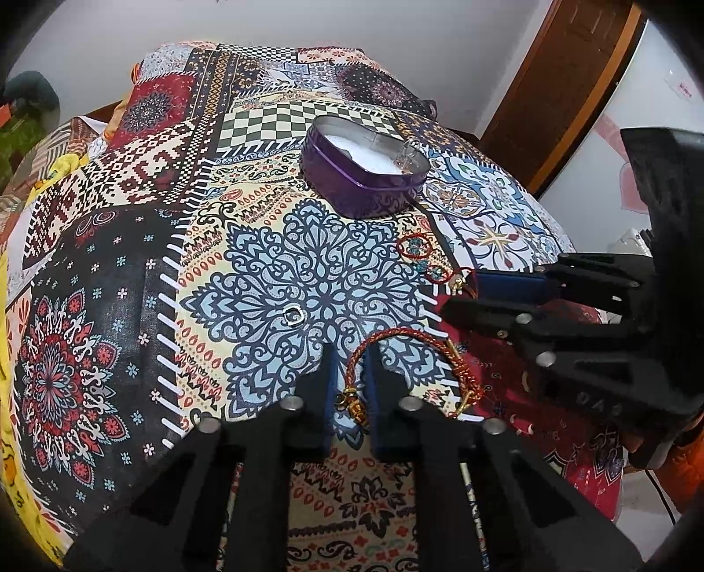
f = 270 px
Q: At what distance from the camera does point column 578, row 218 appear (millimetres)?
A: 821 mm
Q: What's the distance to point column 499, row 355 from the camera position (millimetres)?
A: 130 mm
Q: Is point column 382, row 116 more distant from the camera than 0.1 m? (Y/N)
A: Y
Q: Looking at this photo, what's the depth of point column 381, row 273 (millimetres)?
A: 148 mm
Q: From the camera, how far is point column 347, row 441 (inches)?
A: 4.0 in
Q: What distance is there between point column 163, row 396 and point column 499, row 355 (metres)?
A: 0.171 m
